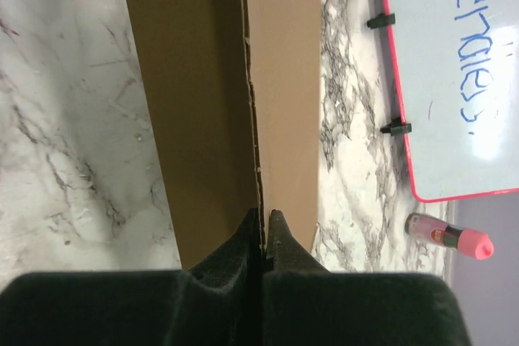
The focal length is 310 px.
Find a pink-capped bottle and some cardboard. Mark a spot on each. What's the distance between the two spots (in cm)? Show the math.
Pink-capped bottle: at (427, 227), depth ≈ 52.8 cm
Cardboard: at (204, 89), depth ≈ 13.6 cm
Gap in the image plane ≈ 31.0 cm
Depth gap = 52.8 − 13.6 = 39.2 cm
Total distance = √(gap in the image plane² + depth gap²) = √(31.0² + 39.2²) = 50.0 cm
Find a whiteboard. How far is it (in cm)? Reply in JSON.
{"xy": [488, 61], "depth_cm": 40.1}
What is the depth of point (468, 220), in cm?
65.3
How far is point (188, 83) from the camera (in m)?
0.141
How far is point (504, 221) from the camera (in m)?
0.593
